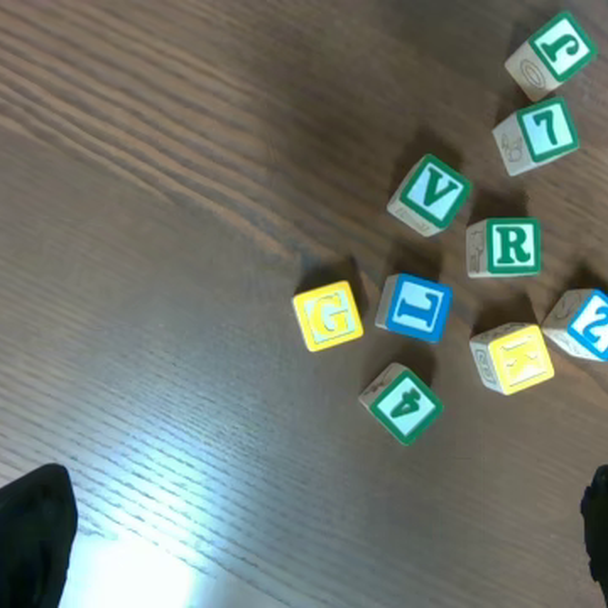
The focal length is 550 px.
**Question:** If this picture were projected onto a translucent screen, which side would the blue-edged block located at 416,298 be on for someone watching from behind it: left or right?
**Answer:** left

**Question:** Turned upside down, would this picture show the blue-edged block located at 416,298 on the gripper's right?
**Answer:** no

